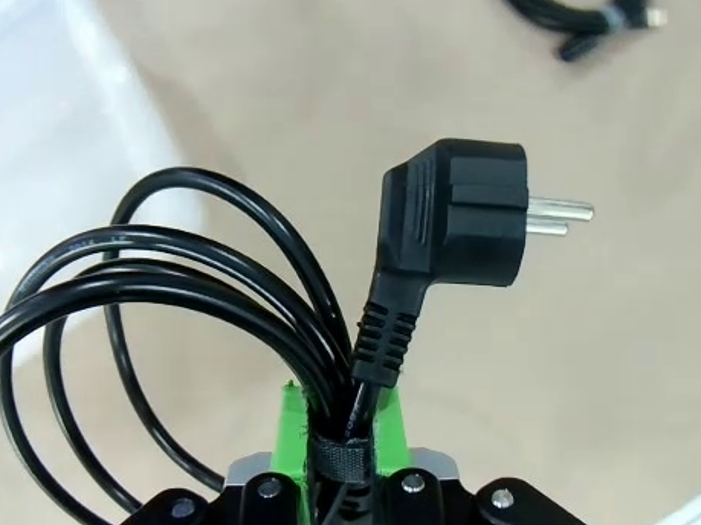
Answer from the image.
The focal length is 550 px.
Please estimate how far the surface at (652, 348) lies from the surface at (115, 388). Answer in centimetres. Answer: approximately 39.3 cm
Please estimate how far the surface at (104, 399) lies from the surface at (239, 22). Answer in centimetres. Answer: approximately 29.9 cm
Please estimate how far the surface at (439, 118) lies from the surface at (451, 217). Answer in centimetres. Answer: approximately 25.4 cm
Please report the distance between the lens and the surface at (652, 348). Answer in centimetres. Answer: approximately 34.3 cm
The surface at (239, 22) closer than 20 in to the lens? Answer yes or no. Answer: yes
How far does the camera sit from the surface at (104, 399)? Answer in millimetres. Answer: approximately 388 mm
